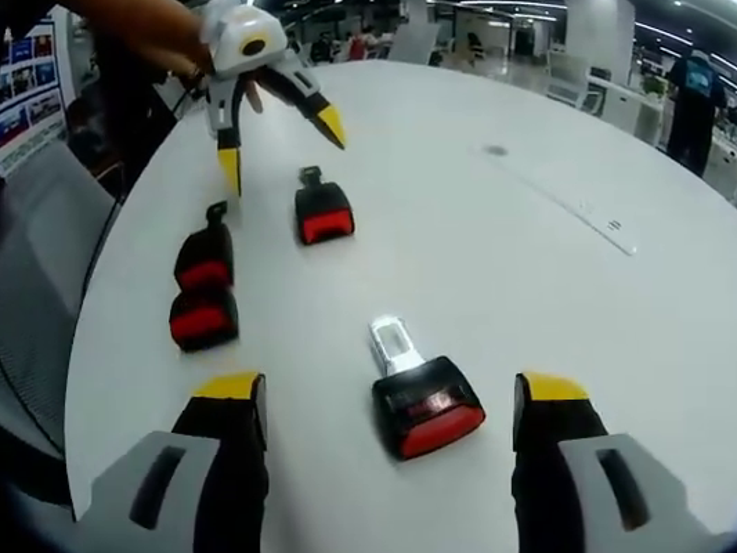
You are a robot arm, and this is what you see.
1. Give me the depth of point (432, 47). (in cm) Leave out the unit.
109.9
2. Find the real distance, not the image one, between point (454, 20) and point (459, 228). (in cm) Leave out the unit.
577.0
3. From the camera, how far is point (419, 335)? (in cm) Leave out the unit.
19.2
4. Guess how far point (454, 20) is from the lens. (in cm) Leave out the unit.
356.5
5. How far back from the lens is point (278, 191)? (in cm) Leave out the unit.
34.4
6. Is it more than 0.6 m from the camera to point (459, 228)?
No
